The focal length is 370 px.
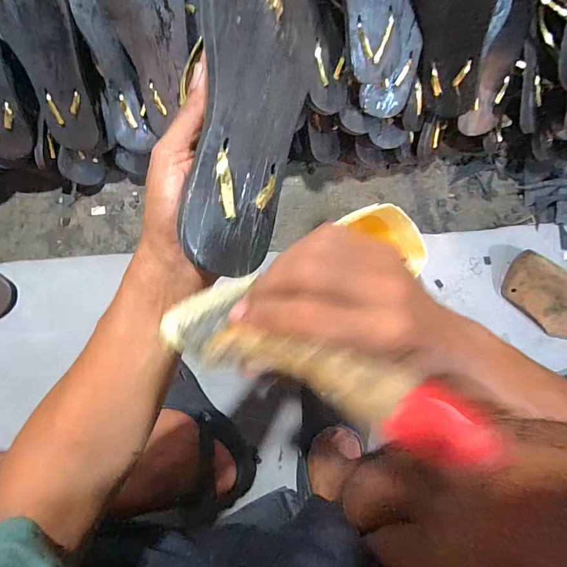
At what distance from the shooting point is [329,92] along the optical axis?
47.6 cm

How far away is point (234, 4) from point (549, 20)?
0.474 metres

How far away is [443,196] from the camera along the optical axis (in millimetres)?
639

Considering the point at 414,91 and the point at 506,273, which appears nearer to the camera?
the point at 414,91

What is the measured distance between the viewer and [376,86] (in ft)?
1.611

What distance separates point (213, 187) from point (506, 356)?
21.6cm

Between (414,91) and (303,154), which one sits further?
(303,154)

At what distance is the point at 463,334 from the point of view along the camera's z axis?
0.786ft

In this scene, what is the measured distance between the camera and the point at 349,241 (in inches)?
8.02

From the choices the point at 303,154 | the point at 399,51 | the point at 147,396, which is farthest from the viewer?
the point at 303,154

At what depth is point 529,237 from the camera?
2.089 ft

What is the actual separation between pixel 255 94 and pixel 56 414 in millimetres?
256

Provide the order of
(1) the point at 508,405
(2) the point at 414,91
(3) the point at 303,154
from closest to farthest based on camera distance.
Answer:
(1) the point at 508,405 < (2) the point at 414,91 < (3) the point at 303,154

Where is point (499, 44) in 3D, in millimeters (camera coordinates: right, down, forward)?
(275, -311, 497)

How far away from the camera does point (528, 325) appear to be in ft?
2.073

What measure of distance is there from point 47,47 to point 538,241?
2.527ft

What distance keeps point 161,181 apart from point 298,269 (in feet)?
0.347

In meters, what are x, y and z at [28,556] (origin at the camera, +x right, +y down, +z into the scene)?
(-0.155, 0.164, 0.221)

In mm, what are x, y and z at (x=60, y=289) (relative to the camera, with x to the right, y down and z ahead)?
(-372, 8, 592)

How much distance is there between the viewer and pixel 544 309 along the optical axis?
1.953 feet

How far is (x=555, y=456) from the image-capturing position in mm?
167

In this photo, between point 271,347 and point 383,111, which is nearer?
point 271,347

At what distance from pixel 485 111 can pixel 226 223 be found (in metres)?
0.492
